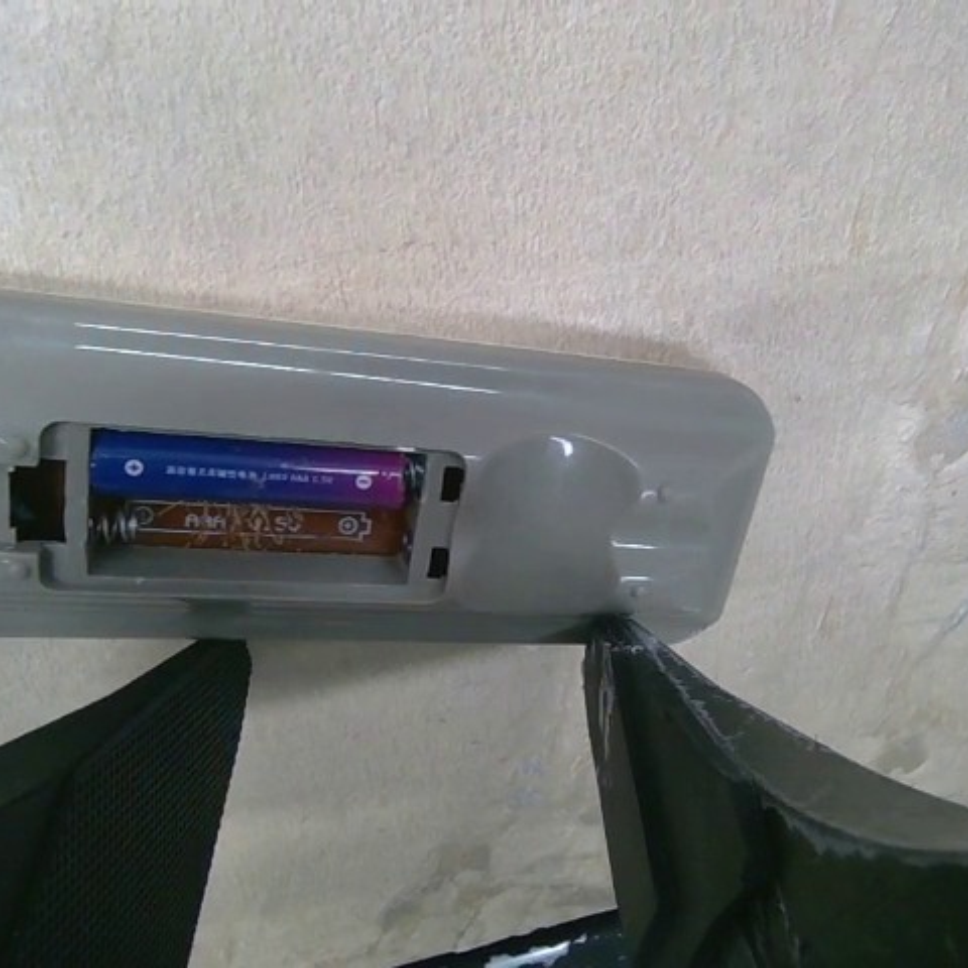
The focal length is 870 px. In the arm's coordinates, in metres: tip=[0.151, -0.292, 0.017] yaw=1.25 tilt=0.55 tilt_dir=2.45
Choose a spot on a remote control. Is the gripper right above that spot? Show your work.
Remote control: pixel (311, 485)
Going straight down, the gripper lands at: (426, 633)
Error right in the picture ≈ -0.019 m
Error up in the picture ≈ 0.033 m
Picture right, in the arm's axes = (cos(yaw), sin(yaw)) = (cos(1.25), sin(1.25)) = (0.315, 0.949)
Picture up, in the arm's axes = (-sin(yaw), cos(yaw)) = (-0.949, 0.315)
Move = error right × picture right + error up × picture up = -0.019 × (0.315, 0.949) + 0.033 × (-0.949, 0.315) = (-0.037, -0.008) m
Target = tip + move = (0.151, -0.292) + (-0.037, -0.008) = (0.114, -0.300) m
Distance to move = √((-0.037)² + (-0.008)²) = 0.038 m
Lined up (within 0.02 m)? 0.038 ≥ 0.02, so no
